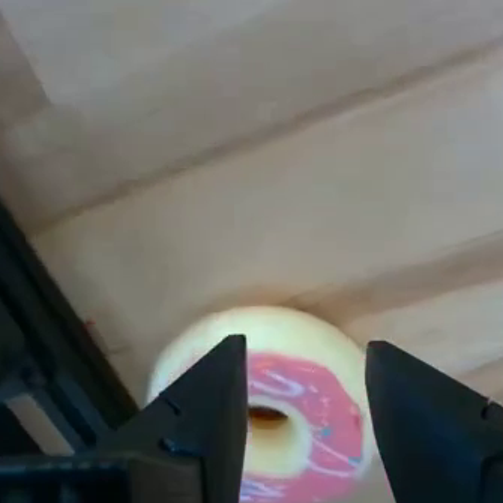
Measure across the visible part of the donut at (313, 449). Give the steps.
Real size ≈ 7.9 cm
Edges: (205, 318), (354, 486)
Apparent size = √((354 − 205)² + (486 − 318)²) = 225 px
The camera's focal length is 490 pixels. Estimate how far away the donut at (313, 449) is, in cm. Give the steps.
Distance = focal length × real size / apparent size = 490 × 7.9 / 225 = 17.2 cm
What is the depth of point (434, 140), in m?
0.142
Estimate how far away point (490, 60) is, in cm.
13.2
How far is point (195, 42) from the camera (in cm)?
13.5
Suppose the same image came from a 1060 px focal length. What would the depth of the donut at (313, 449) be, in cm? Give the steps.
Distance = focal length × real size / apparent size = 1060 × 7.9 / 225 = 37.2 cm
